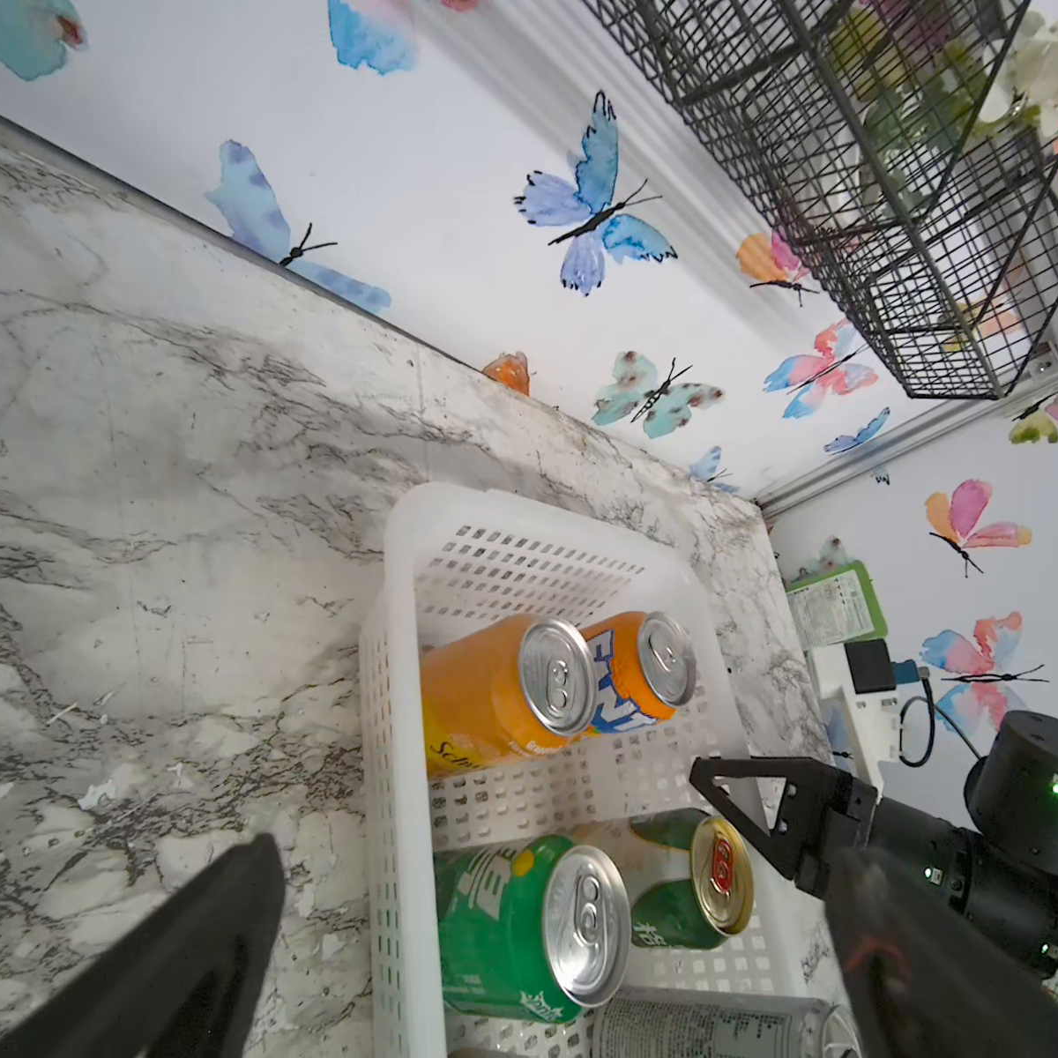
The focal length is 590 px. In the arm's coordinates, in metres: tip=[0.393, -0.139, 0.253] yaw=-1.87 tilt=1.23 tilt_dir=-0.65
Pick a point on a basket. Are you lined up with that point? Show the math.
Basket: at (488, 556)
Spot straight below the gripper: (141, 942)
Gap right in the picture ≈ 0.082 m
Gap up in the picture ≈ 0.160 m
Picture right, in the arm's axes = (cos(yaw), sin(yaw)) = (cos(-1.87), sin(-1.87)) = (-0.295, -0.956)
Picture up, in the arm's axes = (-sin(yaw), cos(yaw)) = (0.956, -0.295)
Move = gap right × picture right + gap up × picture up = 0.082 × (-0.295, -0.956) + 0.160 × (0.956, -0.295) = (0.129, -0.126) m
Target = tip + move = (0.393, -0.139) + (0.129, -0.126) = (0.522, -0.265) m
Length of the move = √(0.129² + (-0.126)²) = 0.180 m
Lined up (within 0.02 m)? 0.180 ≥ 0.02, so no
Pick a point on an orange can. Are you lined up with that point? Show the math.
Orange can: at (506, 685)
Spot straight below the gripper: (141, 942)
Gap right in the picture ≈ 0.087 m
Gap up in the picture ≈ 0.091 m
Picture right, in the arm's axes = (cos(yaw), sin(yaw)) = (cos(-1.87), sin(-1.87)) = (-0.295, -0.956)
Picture up, in the arm's axes = (-sin(yaw), cos(yaw)) = (0.956, -0.295)
Move = gap right × picture right + gap up × picture up = 0.087 × (-0.295, -0.956) + 0.091 × (0.956, -0.295) = (0.061, -0.110) m
Target = tip + move = (0.393, -0.139) + (0.061, -0.110) = (0.454, -0.249) m
Length of the move = √(0.061² + (-0.110)²) = 0.126 m
Lined up (within 0.02 m)? 0.126 ≥ 0.02, so no
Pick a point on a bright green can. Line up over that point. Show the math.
Bright green can: at (536, 927)
Spot straight below the gripper: (141, 942)
Gap right in the picture ≈ 0.114 m
Gap up in the picture ≈ 0.005 m
Picture right, in the arm's axes = (cos(yaw), sin(yaw)) = (cos(-1.87), sin(-1.87)) = (-0.295, -0.956)
Picture up, in the arm's axes = (-sin(yaw), cos(yaw)) = (0.956, -0.295)
Move = gap right × picture right + gap up × picture up = 0.114 × (-0.295, -0.956) + 0.005 × (0.956, -0.295) = (-0.029, -0.110) m
Target = tip + move = (0.393, -0.139) + (-0.029, -0.110) = (0.364, -0.249) m
Length of the move = √((-0.029)² + (-0.110)²) = 0.114 m
Lined up to begin with (within 0.02 m)? 0.114 ≥ 0.02, so no
